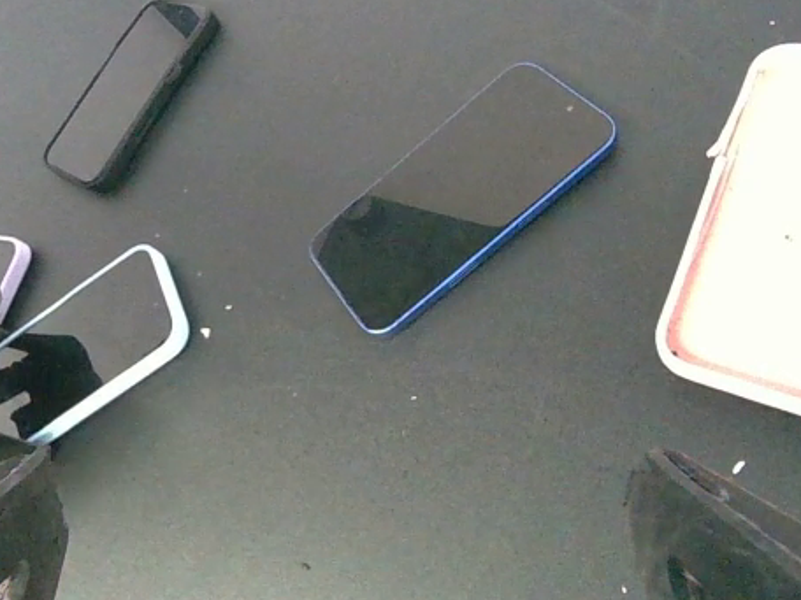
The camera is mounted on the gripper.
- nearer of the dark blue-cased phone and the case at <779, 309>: case
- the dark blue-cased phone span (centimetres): 14.8
